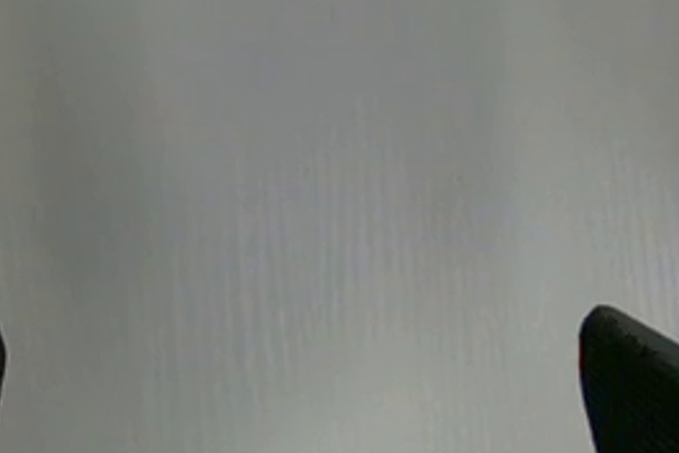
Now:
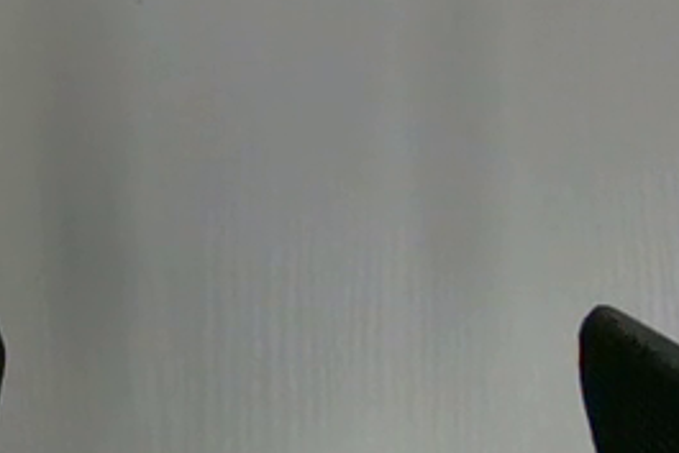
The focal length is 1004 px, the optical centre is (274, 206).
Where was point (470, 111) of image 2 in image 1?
[441, 52]
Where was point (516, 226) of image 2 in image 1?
[496, 173]
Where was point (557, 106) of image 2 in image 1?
[535, 41]
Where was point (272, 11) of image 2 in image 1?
out of view
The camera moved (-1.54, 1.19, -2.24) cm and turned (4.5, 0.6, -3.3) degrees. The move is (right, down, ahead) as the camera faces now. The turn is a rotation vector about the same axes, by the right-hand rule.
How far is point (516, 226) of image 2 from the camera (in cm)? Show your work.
Match in image 1: (496, 173)
Lens distortion: small
With the camera's turn undone = (496, 173) rotated by (-4.5, -0.6, 3.3) degrees = (484, 264)
Disparity in y = 264 - 226 = 38 px
Pixels from centre = 264 - 206 = 58 px
Depth = (focal length * move down - pixels from centre * move ahead) / disparity = (1004 * 1.19 - 58 * (-2.24)) / 38 = (1194.76 - (-129.92)) / 38 = 1324.68 / 38 = 34.9 cm
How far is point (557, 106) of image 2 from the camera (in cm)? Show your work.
Match in image 1: (535, 41)
Lens distortion: small
With the camera's turn undone = (535, 41) rotated by (-4.5, -0.6, 3.3) degrees = (528, 136)
Disparity in y = 136 - 106 = 30 px
Pixels from centre = 136 - 206 = -70 px
Depth = (focal length * move down - pixels from centre * move ahead) / disparity = (1004 * 1.19 - (-70) * (-2.24)) / 30 = (1194.76 - 156.8) / 30 = 1037.96 / 30 = 34.6 cm
